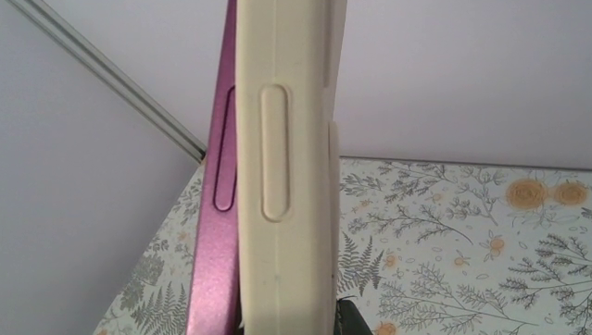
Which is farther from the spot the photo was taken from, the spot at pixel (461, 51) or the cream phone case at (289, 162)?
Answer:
spot at pixel (461, 51)
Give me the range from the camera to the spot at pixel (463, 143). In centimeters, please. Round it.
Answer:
46
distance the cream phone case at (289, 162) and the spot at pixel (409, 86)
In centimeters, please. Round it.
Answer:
39
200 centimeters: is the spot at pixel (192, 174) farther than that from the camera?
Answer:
no
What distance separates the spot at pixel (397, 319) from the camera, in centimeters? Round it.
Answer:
41
